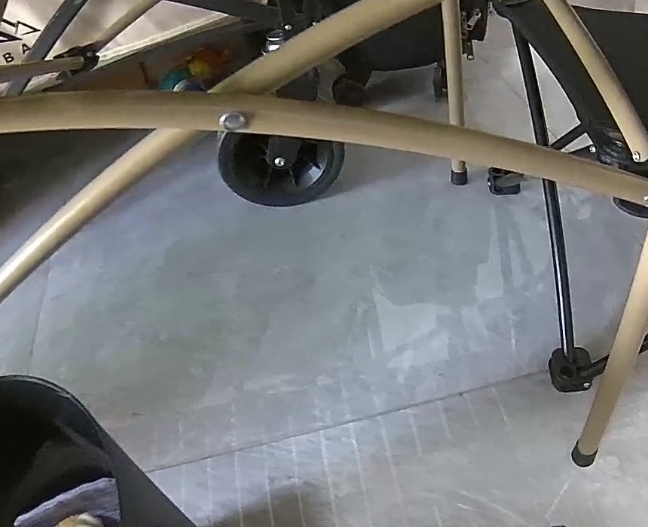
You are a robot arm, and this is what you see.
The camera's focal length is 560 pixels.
So how far away from us is the floor tiles at 358,337 in this picture, in metres? Reply in plain English. -> I'd say 0.603 meters.
So how far away from us is the surface at 453,21 in this picture, in metres? Reply in plain English. -> I'd say 0.596 meters.
So how far away from us is the surface at 437,114 in this picture, in metres? Reply in plain English. -> I'd say 0.900 meters.
So how far away from us is the surface at 600,350 in this picture, in metres? Reply in plain English. -> I'd say 0.538 meters.
So how far away from us is the surface at 19,41 in this picture, in metres? Reply in plain English. -> I'd say 0.629 meters.
So how far away from us is the surface at 259,311 in this picture, in metres? Reply in plain English. -> I'd say 0.655 meters.
Tell me how far it is between the floor tiles at 358,337 and the surface at 118,346. Give it in metres. Reply in plain English. -> My estimate is 0.301 meters.
Nearer to camera: the surface at 204,229, or the surface at 118,346? Reply in plain English. -> The surface at 118,346 sits closer.
